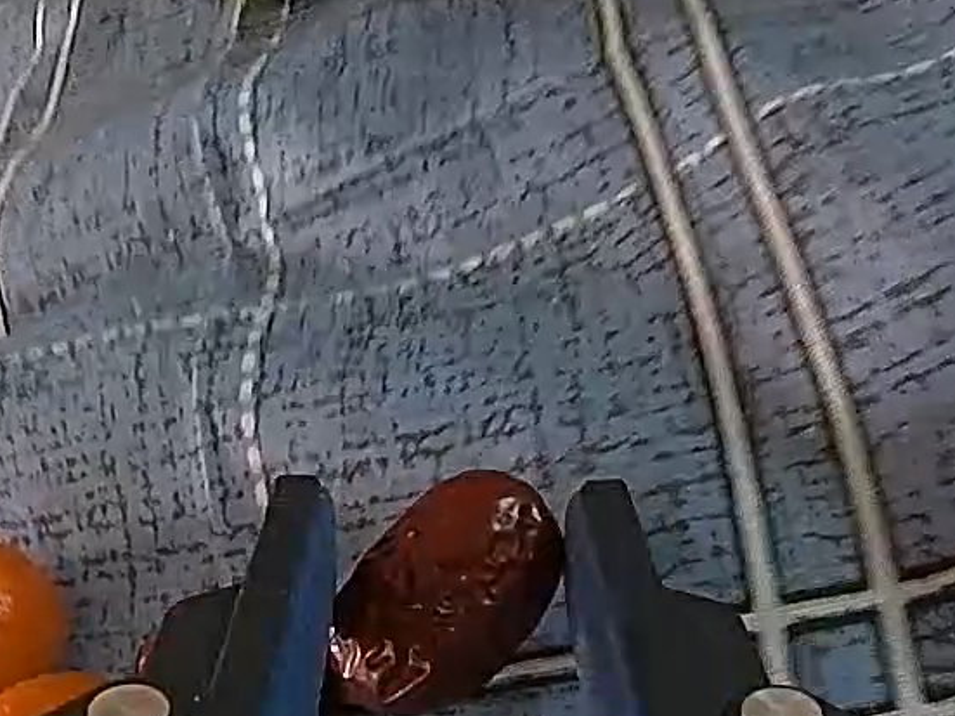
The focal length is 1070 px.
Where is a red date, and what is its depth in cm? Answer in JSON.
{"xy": [448, 590], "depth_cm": 11.9}
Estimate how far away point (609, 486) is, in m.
0.12
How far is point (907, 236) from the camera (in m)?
0.13
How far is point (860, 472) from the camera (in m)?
0.12
